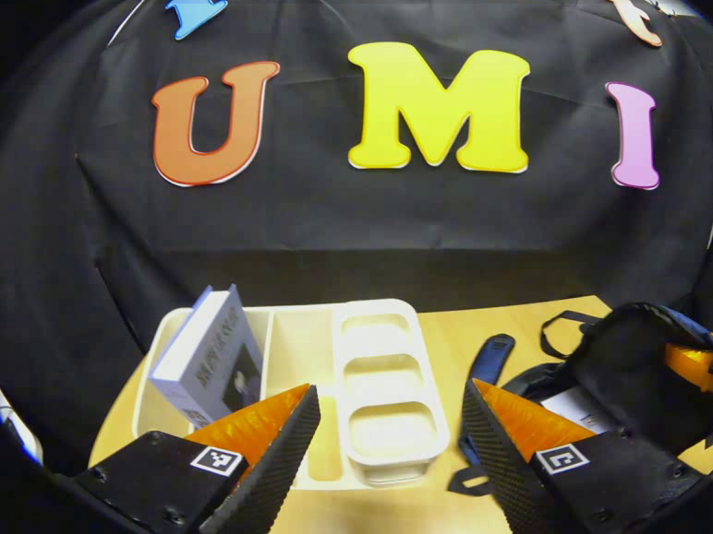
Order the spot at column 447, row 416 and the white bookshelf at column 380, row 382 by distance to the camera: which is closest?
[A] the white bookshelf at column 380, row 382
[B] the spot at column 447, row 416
[A] the white bookshelf at column 380, row 382
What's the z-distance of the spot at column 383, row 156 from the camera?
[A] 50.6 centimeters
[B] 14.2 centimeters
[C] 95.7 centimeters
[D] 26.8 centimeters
[A] 50.6 centimeters
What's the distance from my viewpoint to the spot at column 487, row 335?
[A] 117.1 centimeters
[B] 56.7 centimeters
[B] 56.7 centimeters
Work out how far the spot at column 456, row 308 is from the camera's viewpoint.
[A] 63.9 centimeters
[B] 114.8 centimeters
[A] 63.9 centimeters
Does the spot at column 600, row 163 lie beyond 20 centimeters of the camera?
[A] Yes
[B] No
[A] Yes
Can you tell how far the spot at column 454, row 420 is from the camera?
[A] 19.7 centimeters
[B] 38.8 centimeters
[B] 38.8 centimeters
